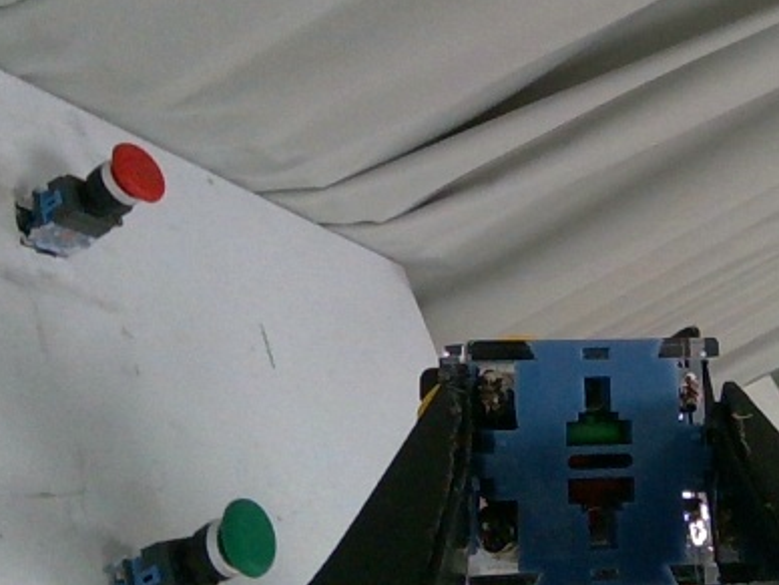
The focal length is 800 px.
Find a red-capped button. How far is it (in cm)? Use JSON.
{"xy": [137, 171], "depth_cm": 45.2}
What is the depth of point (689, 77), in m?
0.792
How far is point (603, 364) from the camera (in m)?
0.096
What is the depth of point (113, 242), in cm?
52.3
